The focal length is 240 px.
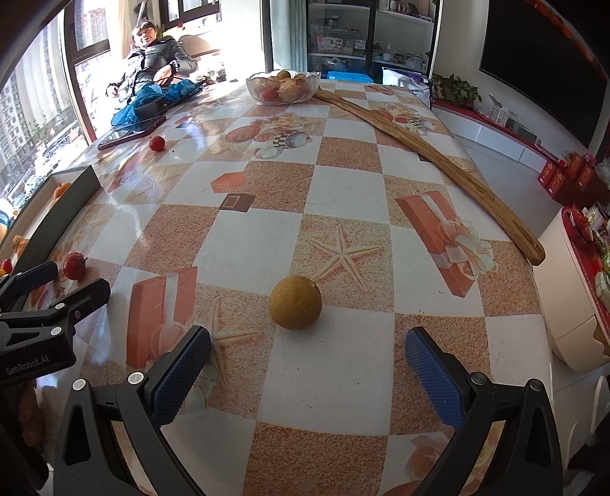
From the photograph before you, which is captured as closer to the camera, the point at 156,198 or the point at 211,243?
the point at 211,243

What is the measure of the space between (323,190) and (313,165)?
0.038 m

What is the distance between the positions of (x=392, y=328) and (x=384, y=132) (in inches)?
9.73

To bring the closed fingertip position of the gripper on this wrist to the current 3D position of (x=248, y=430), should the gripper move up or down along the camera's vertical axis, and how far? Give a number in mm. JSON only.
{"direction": "down", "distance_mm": 42}

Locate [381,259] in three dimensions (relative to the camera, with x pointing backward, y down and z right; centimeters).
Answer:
(-14.1, -0.1, 4.6)

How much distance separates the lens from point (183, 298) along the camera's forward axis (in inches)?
4.90

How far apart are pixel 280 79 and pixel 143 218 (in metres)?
0.294

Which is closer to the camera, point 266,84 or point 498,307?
point 498,307

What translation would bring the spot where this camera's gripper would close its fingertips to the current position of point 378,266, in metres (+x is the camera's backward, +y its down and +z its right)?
(-0.009, -0.033, 0.042)

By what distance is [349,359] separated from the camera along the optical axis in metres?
0.107

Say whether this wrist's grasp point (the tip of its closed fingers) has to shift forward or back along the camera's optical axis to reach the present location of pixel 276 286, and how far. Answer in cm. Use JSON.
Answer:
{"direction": "back", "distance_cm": 2.1}

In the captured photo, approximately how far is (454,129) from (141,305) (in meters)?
2.088

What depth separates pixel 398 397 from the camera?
9.4cm

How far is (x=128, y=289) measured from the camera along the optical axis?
12.6 centimetres

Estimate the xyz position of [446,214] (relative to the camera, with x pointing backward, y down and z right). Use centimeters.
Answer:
(-16.6, -3.8, 11.4)

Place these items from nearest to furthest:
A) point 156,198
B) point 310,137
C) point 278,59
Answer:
1. point 156,198
2. point 310,137
3. point 278,59

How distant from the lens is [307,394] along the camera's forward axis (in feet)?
0.318

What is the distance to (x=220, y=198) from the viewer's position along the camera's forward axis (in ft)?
0.575

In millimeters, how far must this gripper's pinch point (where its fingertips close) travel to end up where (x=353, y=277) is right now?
38

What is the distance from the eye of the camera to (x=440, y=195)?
0.590 ft

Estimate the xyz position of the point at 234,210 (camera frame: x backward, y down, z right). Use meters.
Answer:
(-0.166, -0.037, -0.054)

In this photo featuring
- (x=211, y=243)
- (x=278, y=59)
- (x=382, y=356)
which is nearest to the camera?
(x=382, y=356)

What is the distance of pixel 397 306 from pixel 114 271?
19.7 cm

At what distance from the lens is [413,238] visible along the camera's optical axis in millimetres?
151

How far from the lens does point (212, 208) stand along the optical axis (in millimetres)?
169

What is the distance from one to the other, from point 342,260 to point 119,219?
0.665 feet
